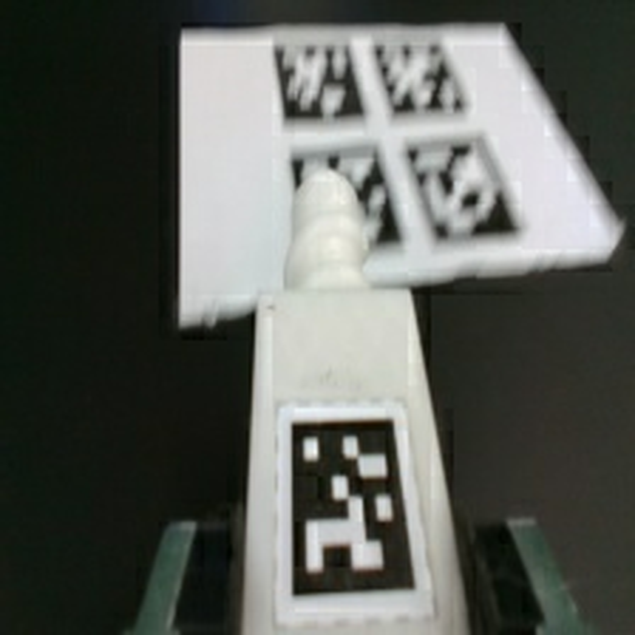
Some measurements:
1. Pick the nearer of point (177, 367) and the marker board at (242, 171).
point (177, 367)
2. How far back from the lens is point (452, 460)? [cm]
~15.9 centimetres
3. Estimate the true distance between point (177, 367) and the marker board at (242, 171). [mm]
~73 millimetres
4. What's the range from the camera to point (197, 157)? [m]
~0.217 metres
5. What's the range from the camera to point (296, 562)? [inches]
~3.0 inches
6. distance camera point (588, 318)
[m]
~0.196 metres
